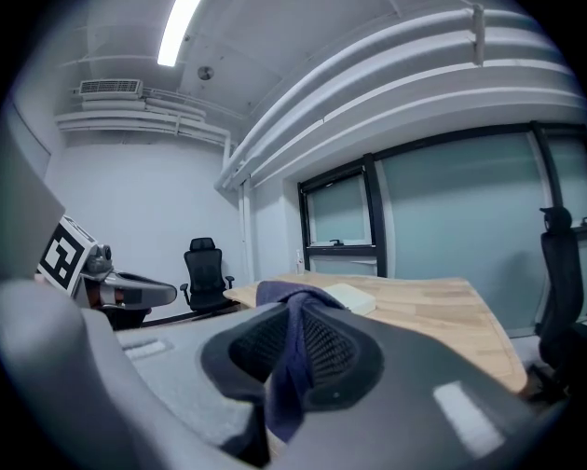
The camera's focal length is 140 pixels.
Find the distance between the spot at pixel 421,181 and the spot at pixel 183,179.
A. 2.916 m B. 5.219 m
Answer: A.
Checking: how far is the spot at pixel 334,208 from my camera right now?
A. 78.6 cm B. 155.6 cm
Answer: B.
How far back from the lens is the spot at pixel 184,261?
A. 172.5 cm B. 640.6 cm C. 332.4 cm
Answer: A.
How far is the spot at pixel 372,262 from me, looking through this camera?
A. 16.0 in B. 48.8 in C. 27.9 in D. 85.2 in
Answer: B.
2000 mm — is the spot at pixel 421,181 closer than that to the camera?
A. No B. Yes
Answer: B.
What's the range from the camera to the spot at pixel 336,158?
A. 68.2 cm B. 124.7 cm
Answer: B.
